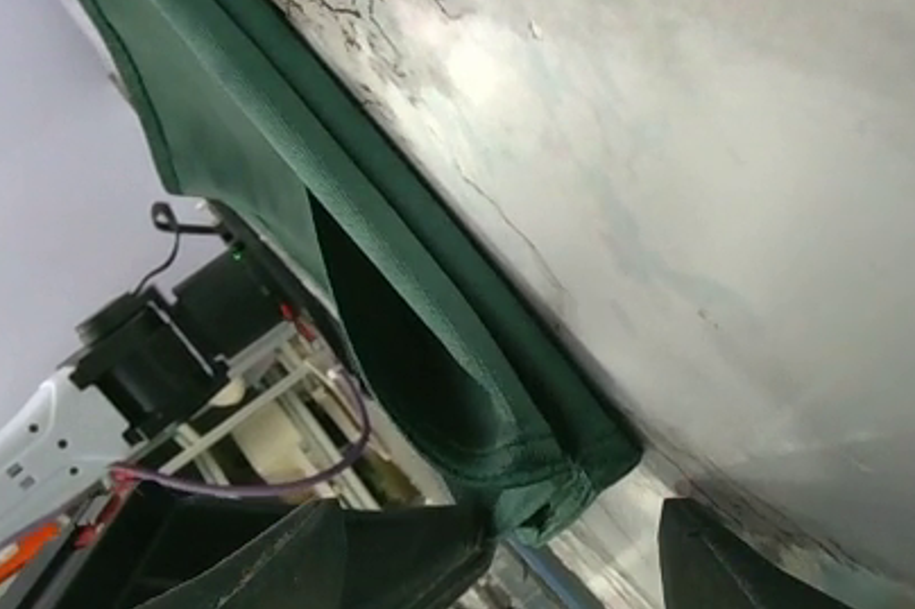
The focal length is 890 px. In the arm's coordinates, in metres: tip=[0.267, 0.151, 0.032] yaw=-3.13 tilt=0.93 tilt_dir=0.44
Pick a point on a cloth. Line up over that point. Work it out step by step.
Cloth: at (297, 152)
Going straight down, the gripper lands at: (563, 468)
Offset right in the image ≈ -0.065 m
Offset up in the image ≈ 0.023 m
Image right, in the arm's axes = (cos(yaw), sin(yaw)) = (cos(-3.13), sin(-3.13)) = (-1.000, -0.012)
Image up, in the arm's axes = (-sin(yaw), cos(yaw)) = (0.012, -1.000)
Move = offset right × image right + offset up × image up = -0.065 × (-1.000, -0.012) + 0.023 × (0.012, -1.000) = (0.065, -0.022) m
New position = tip + move = (0.267, 0.151) + (0.065, -0.022) = (0.332, 0.129) m
Length of the move = √(0.065² + (-0.022)²) = 0.069 m
Lined up before moving (within 0.02 m)? 0.069 ≥ 0.02, so no
